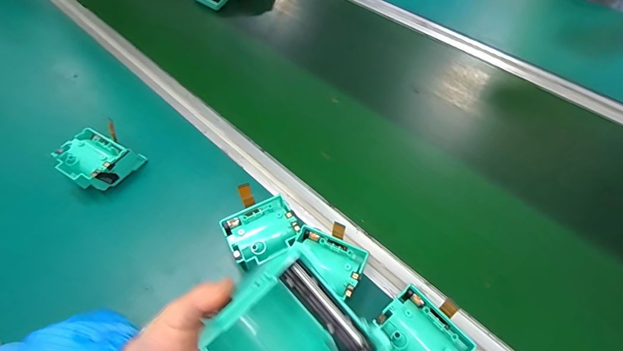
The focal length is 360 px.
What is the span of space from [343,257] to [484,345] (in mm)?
158

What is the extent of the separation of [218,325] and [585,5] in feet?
3.008

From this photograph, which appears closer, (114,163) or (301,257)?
(301,257)

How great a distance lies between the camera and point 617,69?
70.5 centimetres

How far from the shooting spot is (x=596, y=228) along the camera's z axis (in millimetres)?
675

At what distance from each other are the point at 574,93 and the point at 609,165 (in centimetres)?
17.9

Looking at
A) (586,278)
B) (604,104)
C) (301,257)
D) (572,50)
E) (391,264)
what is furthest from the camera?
(572,50)

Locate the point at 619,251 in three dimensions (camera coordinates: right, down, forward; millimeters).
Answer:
(553, 137, 638)

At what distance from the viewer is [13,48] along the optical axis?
88.0cm

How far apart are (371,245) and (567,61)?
68.0cm

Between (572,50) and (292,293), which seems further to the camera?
(572,50)

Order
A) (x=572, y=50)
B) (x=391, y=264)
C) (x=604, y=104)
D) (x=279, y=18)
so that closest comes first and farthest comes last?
(x=391, y=264) < (x=604, y=104) < (x=572, y=50) < (x=279, y=18)

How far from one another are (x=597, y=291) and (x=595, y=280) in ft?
0.062

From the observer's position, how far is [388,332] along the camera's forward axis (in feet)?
1.032

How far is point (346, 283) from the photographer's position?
338 millimetres

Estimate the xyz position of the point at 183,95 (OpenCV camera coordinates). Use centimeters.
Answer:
(-19.4, -12.1, 54.1)

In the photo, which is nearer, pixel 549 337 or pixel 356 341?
pixel 356 341

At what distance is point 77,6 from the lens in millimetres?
757

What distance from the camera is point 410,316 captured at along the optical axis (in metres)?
0.318

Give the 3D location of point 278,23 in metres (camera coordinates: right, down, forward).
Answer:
(-0.101, -0.458, 1.072)

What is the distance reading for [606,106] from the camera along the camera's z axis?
1.918 feet

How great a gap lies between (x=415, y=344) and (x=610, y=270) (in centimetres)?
54.8

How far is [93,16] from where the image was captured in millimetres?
784
